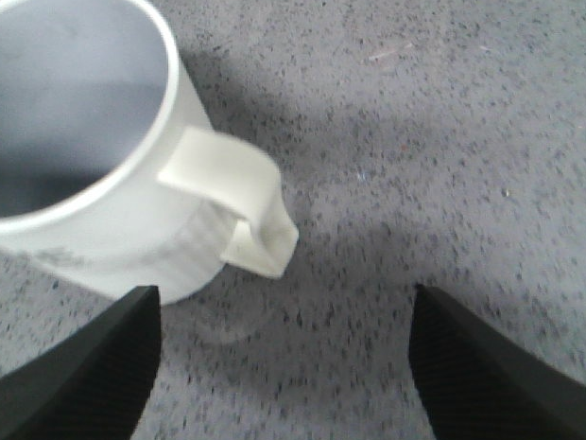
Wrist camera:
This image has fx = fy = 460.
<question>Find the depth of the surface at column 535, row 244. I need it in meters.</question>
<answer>From where the picture was taken, the surface at column 535, row 244 is about 0.191 meters away.</answer>
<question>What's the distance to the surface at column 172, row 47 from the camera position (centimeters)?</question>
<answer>Looking through the camera, the surface at column 172, row 47 is about 12.4 centimeters away.</answer>
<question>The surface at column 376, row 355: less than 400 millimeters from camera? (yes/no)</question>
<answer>yes</answer>
